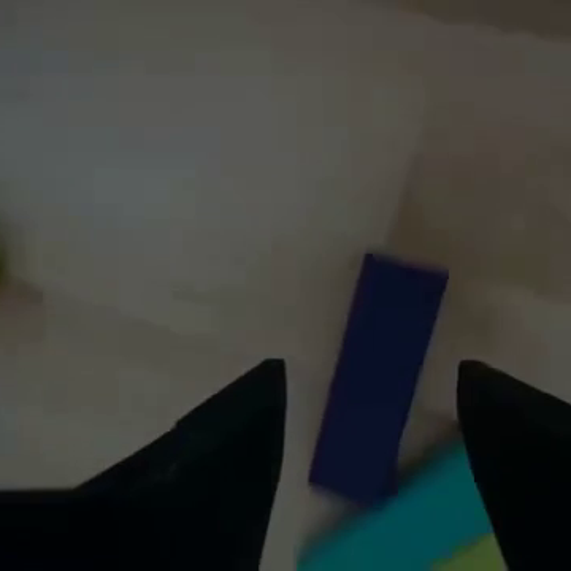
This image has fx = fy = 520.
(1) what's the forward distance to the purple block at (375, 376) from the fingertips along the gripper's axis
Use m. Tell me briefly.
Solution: 0.036 m forward.
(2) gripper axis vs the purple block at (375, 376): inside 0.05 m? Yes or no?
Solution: yes
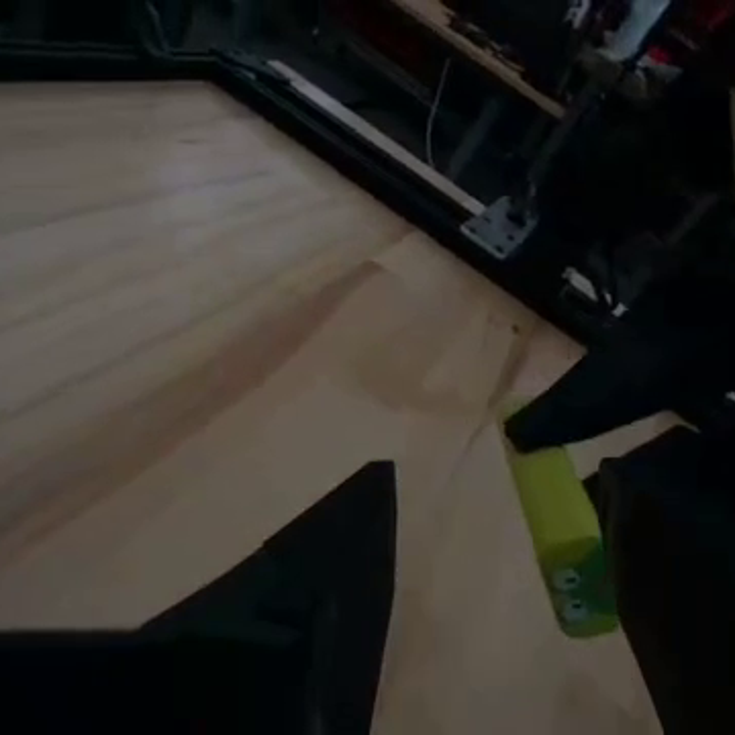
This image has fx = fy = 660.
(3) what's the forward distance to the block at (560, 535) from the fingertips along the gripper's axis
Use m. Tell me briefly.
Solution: 0.019 m forward.
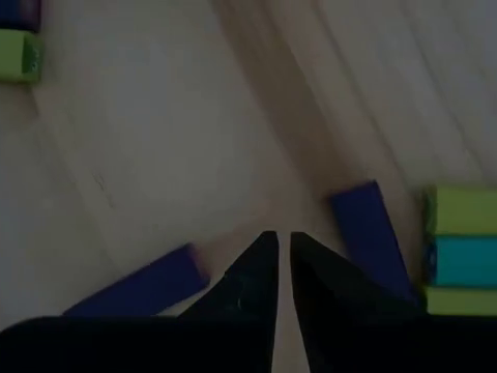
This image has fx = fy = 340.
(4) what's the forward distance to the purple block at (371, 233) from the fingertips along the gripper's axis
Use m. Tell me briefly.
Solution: 0.049 m forward.
